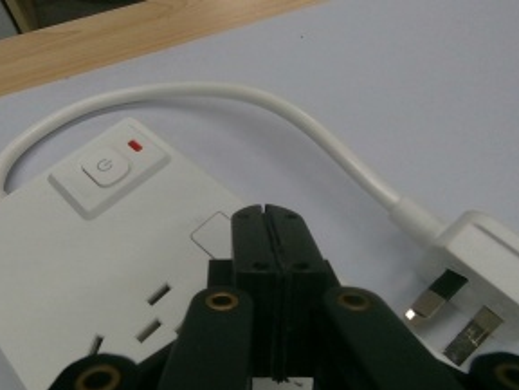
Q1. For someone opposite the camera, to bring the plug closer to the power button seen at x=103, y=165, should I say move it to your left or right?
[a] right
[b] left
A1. a

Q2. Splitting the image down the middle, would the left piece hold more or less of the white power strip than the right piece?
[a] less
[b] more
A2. b

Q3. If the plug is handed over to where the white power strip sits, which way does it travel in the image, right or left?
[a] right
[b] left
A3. b

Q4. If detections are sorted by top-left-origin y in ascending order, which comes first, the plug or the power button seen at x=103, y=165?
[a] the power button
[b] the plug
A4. a

